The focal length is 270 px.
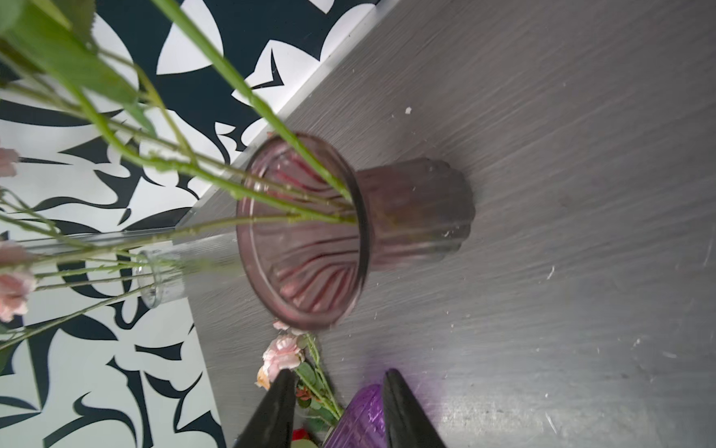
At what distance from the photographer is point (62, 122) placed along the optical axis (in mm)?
333

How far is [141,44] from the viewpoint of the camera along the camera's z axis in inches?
11.33

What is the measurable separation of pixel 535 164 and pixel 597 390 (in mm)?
193

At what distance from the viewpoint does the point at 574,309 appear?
253 millimetres

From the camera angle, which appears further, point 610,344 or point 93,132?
point 93,132

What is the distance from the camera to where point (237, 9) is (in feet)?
0.966

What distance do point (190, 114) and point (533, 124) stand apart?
449 millimetres

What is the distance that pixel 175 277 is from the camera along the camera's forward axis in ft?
1.097

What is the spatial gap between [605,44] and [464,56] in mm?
108

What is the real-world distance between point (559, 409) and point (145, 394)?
32.53 inches

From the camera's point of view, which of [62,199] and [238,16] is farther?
[62,199]

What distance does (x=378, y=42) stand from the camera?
1.100 feet

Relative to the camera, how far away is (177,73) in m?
0.336

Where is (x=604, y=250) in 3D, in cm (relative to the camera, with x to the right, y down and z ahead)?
(20.4, 2.1, 23.8)

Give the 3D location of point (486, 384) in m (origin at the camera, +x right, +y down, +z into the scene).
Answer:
(0.137, 0.162, 0.299)

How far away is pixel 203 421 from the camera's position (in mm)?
692

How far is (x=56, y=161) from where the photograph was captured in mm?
385

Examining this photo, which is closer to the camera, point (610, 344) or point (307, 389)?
point (610, 344)

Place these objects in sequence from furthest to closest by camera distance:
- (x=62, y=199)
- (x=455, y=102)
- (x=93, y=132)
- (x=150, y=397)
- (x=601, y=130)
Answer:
1. (x=150, y=397)
2. (x=62, y=199)
3. (x=93, y=132)
4. (x=455, y=102)
5. (x=601, y=130)

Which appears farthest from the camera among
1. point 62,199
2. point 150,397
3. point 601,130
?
point 150,397

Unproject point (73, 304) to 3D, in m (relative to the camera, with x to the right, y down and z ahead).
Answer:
(-0.657, 0.173, 0.584)

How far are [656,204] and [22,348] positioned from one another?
0.983 meters

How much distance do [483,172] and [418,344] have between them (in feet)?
0.669
